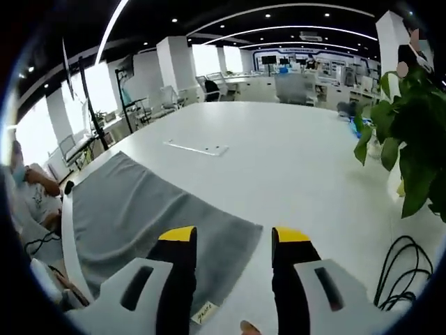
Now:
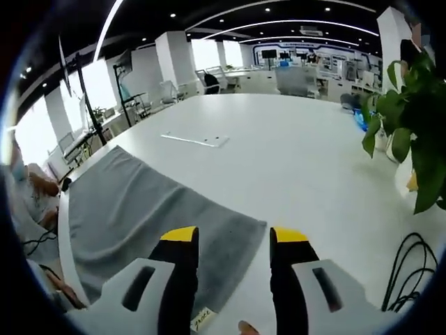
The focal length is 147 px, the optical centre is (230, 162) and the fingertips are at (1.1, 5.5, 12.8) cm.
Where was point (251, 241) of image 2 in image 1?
[249, 242]
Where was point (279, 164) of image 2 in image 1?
[276, 172]
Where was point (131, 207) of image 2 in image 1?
[137, 212]
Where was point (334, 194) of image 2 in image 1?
[327, 200]
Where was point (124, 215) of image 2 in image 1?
[130, 219]
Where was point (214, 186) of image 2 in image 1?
[215, 193]
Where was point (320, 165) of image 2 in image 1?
[314, 173]
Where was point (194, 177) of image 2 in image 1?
[195, 184]
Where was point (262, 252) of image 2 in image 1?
[258, 253]
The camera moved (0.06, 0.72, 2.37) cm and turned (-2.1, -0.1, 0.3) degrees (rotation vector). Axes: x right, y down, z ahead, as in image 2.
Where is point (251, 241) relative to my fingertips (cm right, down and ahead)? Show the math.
In image 1: (249, 242)
Lens distortion: too large to triangulate
Depth: about 17.5 cm
Right of the camera: about 2.8 cm
Down from the camera: about 10.4 cm
Offset = (right, down, depth) - fingertips = (2.8, 10.4, 17.5) - (1.1, 5.5, 12.8) = (1.7, 4.9, 4.7) cm
Between the fingers? no
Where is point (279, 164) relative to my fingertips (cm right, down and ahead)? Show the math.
In image 1: (276, 172)
Lens distortion: small
With the camera's turn undone = (276, 172) rotated by (2.1, 0.1, -0.3) degrees = (276, 166)
Parallax in x = 276 - 279 = -3 px, too small to triangulate
Depth: about 28.8 cm
Right of the camera: about 10.0 cm
Down from the camera: about 0.3 cm
Offset = (right, down, depth) - fingertips = (10.0, 0.3, 28.8) - (1.1, 5.5, 12.8) = (8.9, -5.2, 16.0) cm
Between the fingers? no
